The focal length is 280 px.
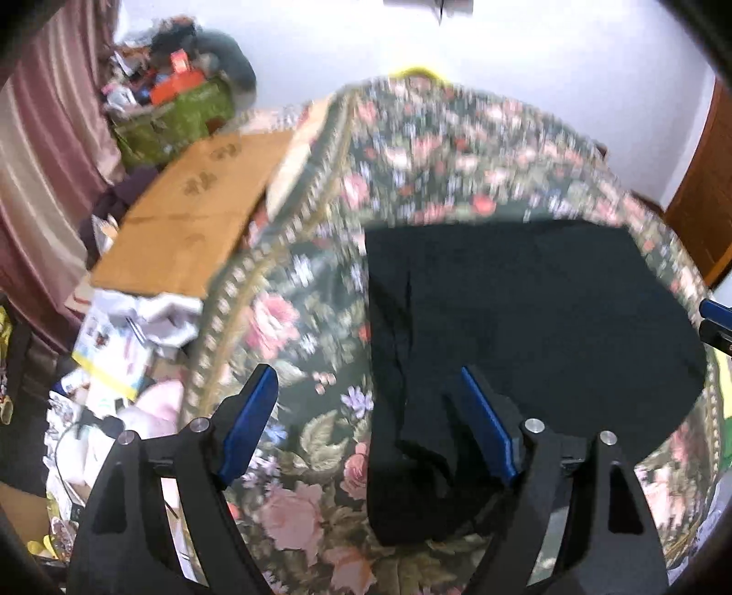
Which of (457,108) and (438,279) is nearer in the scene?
(438,279)

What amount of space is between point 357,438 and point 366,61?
1.528 m

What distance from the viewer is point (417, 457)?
0.129 metres

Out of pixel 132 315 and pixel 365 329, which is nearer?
pixel 365 329

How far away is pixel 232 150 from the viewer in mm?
559

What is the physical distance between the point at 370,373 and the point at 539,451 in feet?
0.536

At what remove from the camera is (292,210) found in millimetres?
354

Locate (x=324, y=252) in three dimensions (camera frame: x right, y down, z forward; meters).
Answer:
(-0.044, -0.044, 0.283)

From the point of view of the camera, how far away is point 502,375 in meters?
0.148

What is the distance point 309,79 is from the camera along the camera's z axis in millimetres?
1129

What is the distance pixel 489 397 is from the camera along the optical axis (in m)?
0.087

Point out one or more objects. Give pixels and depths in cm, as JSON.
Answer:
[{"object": "flat black cloth garment", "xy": [526, 311], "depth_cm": 17.6}, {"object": "dark floral bedspread", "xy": [298, 321], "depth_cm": 24.5}]

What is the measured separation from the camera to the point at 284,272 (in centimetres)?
26.5

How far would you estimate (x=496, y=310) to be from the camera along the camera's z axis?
18.0cm

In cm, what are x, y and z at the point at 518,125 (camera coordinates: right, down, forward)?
(38.7, -43.4, 54.5)

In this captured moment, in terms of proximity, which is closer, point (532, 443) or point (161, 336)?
point (532, 443)

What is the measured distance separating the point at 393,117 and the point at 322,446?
608 mm

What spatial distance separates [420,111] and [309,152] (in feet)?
0.923
